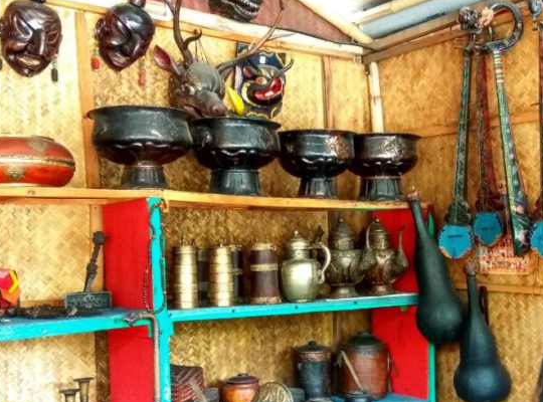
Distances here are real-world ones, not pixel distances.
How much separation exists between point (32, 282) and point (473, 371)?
1966mm

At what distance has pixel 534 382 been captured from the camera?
345cm

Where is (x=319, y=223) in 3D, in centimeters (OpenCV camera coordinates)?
(26, 12, 419)

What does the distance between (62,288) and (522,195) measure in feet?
6.69

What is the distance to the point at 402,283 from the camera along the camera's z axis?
3954 mm

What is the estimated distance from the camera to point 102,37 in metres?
3.53

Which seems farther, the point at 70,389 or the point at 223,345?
the point at 223,345

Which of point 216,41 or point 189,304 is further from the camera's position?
point 216,41

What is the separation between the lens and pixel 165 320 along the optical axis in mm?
3003

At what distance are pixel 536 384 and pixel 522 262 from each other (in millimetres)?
560

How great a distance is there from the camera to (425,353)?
3822mm

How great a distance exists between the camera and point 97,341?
3.48 m

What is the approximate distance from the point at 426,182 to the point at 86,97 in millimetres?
1731

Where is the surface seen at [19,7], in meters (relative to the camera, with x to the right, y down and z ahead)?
(-0.99, -0.77, 3.29)

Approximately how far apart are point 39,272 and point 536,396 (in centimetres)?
224

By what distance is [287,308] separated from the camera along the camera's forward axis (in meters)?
3.38

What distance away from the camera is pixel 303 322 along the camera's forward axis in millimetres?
4102

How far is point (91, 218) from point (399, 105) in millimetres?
1756

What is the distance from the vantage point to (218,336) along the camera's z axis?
3.83 metres

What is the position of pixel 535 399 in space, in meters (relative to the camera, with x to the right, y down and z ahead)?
(1.20, 0.91, 3.44)
